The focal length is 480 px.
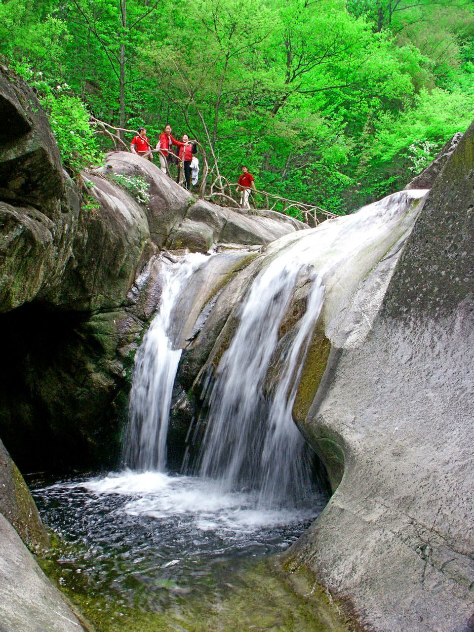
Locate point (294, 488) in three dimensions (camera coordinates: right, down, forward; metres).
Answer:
(0.67, 2.00, 5.53)

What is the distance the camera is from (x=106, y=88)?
20797mm

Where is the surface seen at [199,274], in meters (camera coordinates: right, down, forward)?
(-0.73, -0.81, 9.20)

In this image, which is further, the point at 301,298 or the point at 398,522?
the point at 301,298

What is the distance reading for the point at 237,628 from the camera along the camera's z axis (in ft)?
9.82

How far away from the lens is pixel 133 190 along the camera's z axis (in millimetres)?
9961

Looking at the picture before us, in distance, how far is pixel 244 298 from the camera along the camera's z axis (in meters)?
7.18

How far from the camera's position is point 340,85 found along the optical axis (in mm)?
21969

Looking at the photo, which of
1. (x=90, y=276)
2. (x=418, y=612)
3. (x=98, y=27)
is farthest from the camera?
(x=98, y=27)

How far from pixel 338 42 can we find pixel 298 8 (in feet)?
6.80

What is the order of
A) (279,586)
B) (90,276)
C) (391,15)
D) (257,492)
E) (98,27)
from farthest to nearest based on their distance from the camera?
1. (391,15)
2. (98,27)
3. (90,276)
4. (257,492)
5. (279,586)

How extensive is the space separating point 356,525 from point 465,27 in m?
34.7

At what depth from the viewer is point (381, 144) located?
22.6 meters

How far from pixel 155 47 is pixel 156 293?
455 inches

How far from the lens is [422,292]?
3912 mm

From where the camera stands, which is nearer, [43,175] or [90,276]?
[43,175]

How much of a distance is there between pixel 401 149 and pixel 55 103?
2018 centimetres

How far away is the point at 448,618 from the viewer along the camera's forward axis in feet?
8.38

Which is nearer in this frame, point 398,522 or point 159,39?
point 398,522

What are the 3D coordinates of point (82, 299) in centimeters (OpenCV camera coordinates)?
(-243, -26, 752)

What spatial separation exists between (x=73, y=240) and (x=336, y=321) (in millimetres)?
3905

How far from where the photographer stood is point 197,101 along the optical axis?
18.2 metres

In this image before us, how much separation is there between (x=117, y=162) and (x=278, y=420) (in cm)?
758
